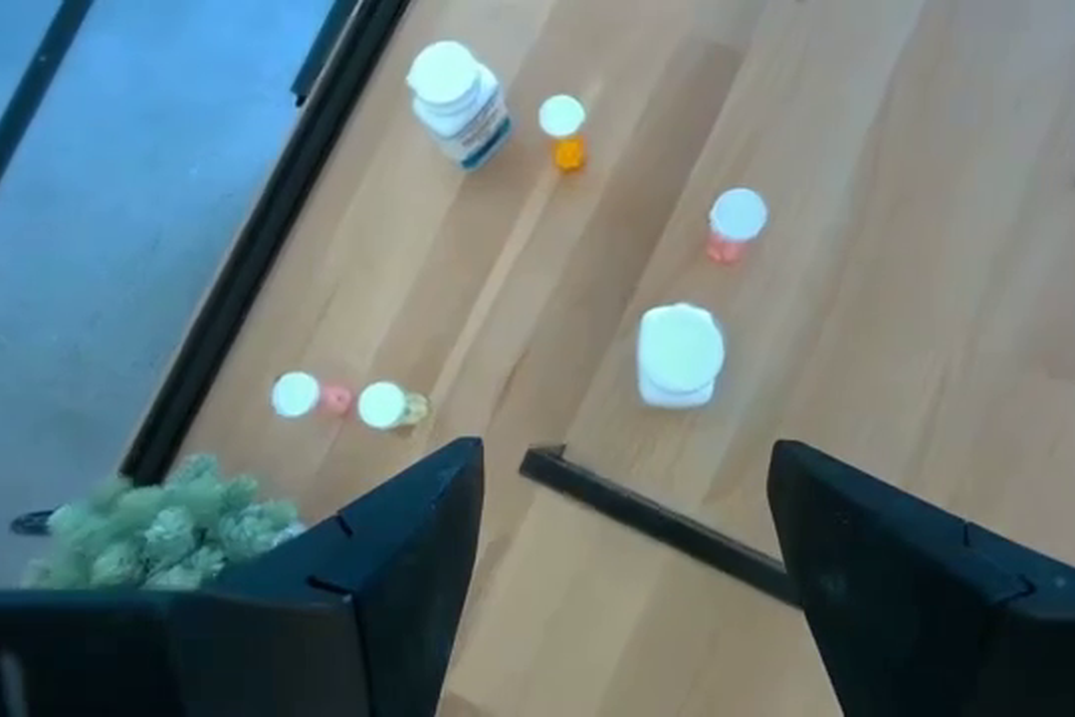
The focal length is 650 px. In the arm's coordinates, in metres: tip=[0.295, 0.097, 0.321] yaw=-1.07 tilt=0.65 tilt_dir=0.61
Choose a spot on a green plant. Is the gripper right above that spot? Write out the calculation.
Green plant: pixel (164, 522)
Spot straight below the gripper: (628, 522)
Error right in the image ≈ -0.228 m
Error up in the image ≈ 0.005 m
Image right, in the arm's axes = (cos(yaw), sin(yaw)) = (cos(-1.07), sin(-1.07)) = (0.480, -0.877)
Image up, in the arm's axes = (-sin(yaw), cos(yaw)) = (0.877, 0.480)
Move = error right × image right + error up × image up = -0.228 × (0.480, -0.877) + 0.005 × (0.877, 0.480) = (-0.105, 0.202) m
Goal = tip + move = (0.295, 0.097) + (-0.105, 0.202) = (0.190, 0.299) m
Length of the move = √((-0.105)² + 0.202²) = 0.228 m
Lined up (within 0.02 m)? 0.228 ≥ 0.02, so no
